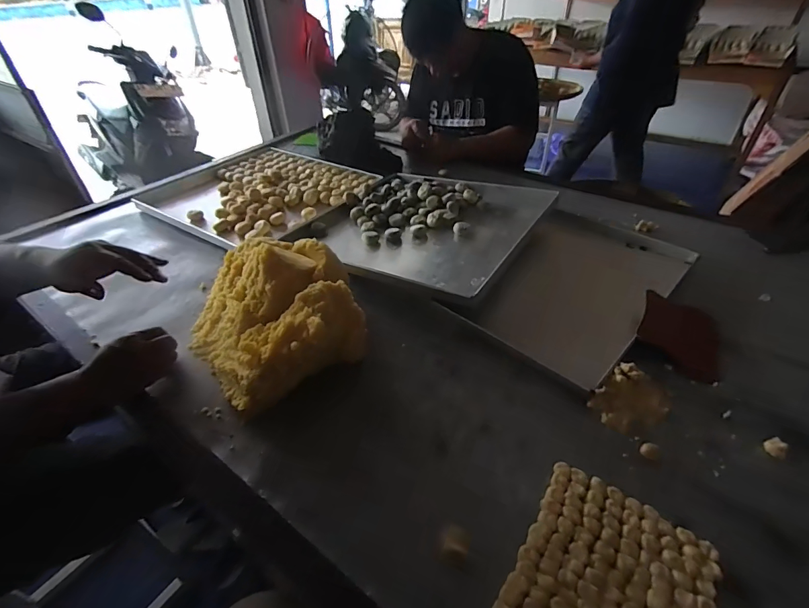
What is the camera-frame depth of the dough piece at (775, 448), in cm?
54.0
